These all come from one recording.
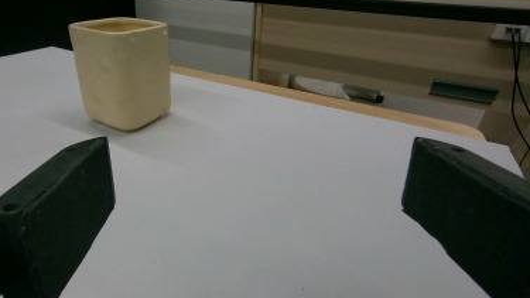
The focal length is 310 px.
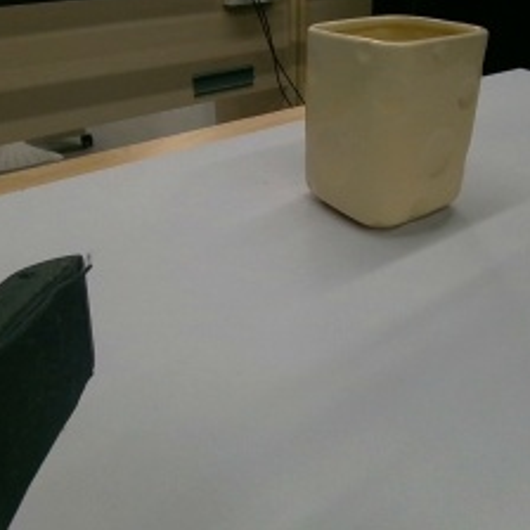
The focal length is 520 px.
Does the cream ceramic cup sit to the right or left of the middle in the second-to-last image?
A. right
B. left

B. left

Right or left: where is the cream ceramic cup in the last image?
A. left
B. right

B. right

